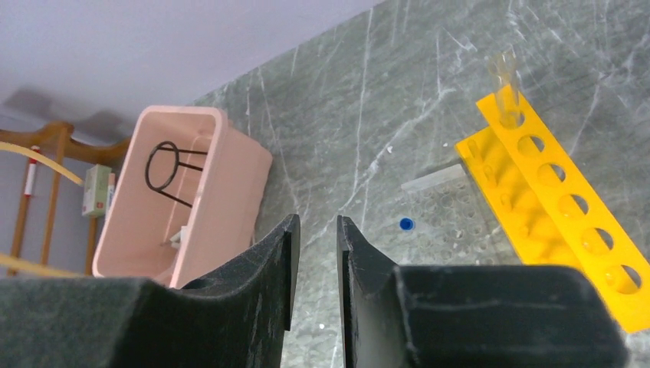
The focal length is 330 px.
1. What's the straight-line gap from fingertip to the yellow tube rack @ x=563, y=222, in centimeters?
around 24.1 centimeters
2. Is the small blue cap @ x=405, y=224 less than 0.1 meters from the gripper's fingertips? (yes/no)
no
